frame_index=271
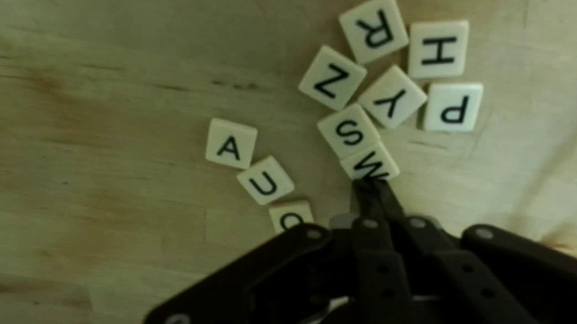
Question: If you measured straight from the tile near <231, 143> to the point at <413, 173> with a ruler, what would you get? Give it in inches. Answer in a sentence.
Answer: The vector from the tile near <231, 143> to the point at <413, 173> has a length of 3.1 inches.

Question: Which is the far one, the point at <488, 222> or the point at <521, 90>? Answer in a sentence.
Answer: Between the point at <488, 222> and the point at <521, 90>, the one lying at greater depth is the point at <488, 222>.

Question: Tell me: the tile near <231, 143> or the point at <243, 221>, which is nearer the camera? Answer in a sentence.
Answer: Looking at the tile near <231, 143> and the point at <243, 221>, what sits nearer the lens is the tile near <231, 143>.

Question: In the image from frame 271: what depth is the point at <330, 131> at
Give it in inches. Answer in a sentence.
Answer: The point at <330, 131> has a depth from the camera of 6.2 inches.

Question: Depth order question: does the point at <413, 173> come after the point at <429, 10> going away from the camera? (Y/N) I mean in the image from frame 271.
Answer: Y

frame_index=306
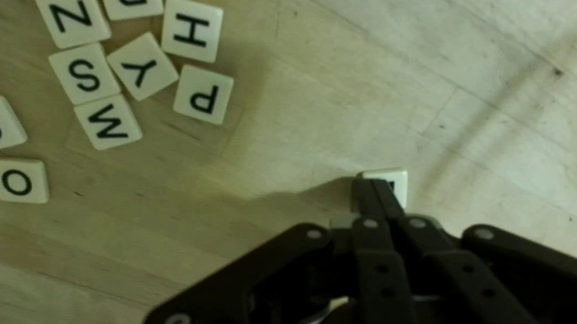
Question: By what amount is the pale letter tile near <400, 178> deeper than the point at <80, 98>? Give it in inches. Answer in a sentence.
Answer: The depth of the pale letter tile near <400, 178> exceeds that of the point at <80, 98> by 1.0 inches.

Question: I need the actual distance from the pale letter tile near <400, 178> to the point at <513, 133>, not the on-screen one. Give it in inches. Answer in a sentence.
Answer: The pale letter tile near <400, 178> and the point at <513, 133> are 1.9 inches apart.

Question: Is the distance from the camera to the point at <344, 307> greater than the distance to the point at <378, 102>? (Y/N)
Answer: N

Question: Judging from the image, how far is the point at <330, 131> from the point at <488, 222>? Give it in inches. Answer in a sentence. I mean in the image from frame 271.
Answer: From the point at <330, 131> to the point at <488, 222> it is 3.5 inches.

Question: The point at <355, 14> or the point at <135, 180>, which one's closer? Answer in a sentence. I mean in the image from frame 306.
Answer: Of the point at <135, 180> and the point at <355, 14>, the shallower in depth is the point at <355, 14>.

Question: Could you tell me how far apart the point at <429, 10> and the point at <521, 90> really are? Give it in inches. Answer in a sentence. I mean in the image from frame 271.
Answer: The segment joining the point at <429, 10> and the point at <521, 90> has a length of 1.9 inches.

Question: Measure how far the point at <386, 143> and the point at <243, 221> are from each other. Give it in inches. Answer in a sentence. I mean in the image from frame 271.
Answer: Taking depth into account, the point at <386, 143> and the point at <243, 221> are 3.0 inches apart.

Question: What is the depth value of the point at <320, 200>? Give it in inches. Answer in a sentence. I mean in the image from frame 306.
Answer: The picture puts the point at <320, 200> at a depth of 7.0 inches.

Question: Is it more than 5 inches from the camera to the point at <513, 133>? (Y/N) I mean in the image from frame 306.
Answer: Y

